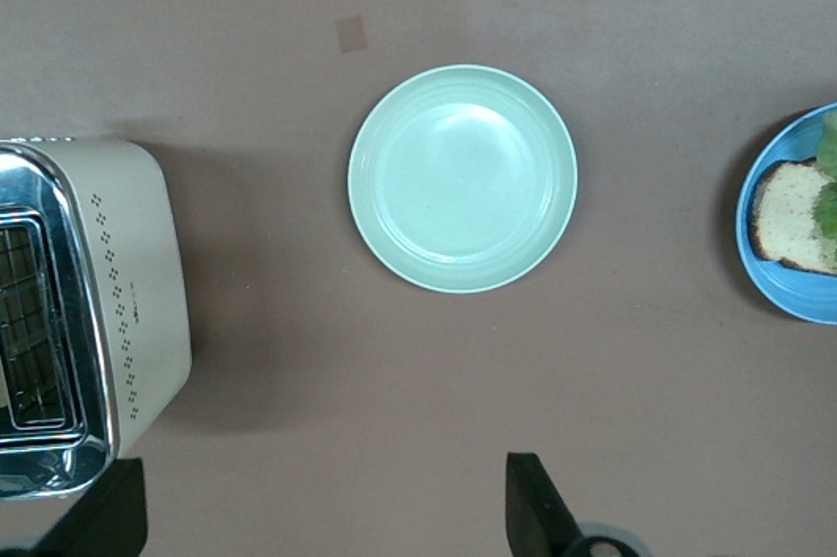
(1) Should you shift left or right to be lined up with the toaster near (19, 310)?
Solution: left
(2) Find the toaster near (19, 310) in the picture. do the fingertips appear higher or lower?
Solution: lower
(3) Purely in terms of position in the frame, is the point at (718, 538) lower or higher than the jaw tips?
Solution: lower
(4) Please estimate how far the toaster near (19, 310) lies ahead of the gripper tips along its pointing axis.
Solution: about 25.9 cm
